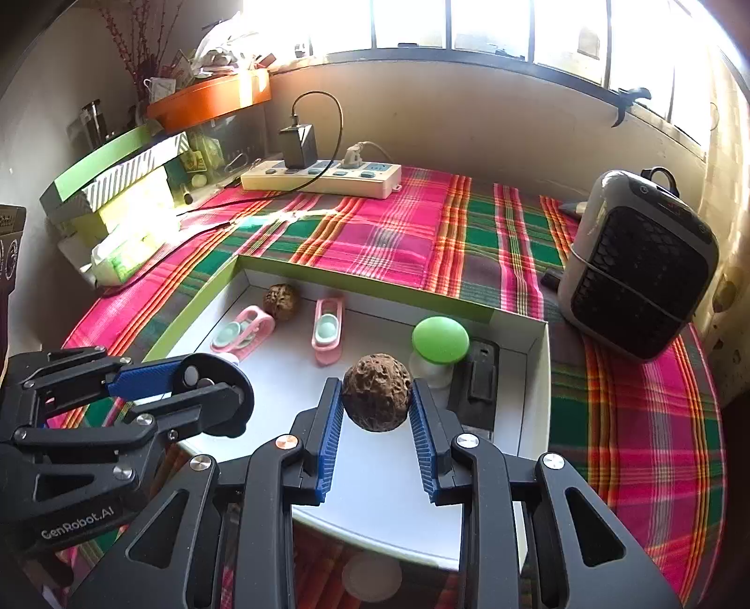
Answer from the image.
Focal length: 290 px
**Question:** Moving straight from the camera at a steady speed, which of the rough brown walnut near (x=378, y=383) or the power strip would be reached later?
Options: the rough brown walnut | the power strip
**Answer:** the power strip

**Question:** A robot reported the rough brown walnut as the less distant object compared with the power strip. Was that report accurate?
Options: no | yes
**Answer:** yes

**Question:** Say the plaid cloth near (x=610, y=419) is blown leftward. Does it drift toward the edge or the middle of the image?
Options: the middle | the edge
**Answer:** the middle

